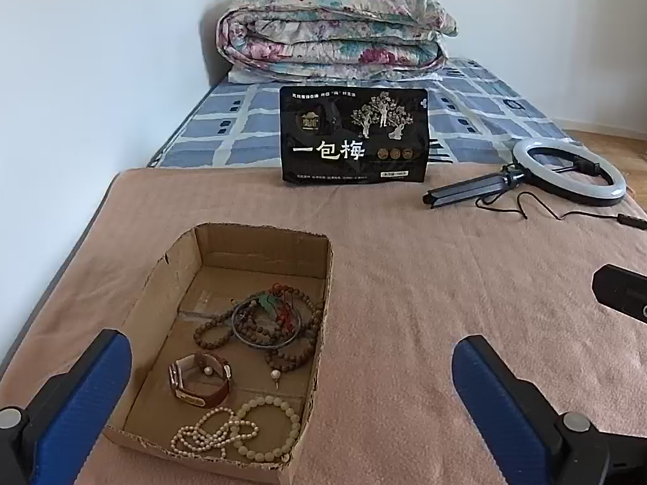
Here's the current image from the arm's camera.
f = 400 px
Q1. With the gripper fingers opening to 7cm, is the black snack bag at 337,132 too wide to fit between them? Return JSON.
A1. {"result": true}

Q2. Measured against the black snack bag at 337,132, does the shallow cardboard box at 213,266 sit left or right in the frame? Return JSON.
A2. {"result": "left"}

Q3. Toward the black snack bag at 337,132, does the shallow cardboard box at 213,266 need to move up or down in the image? Return JSON.
A3. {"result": "up"}

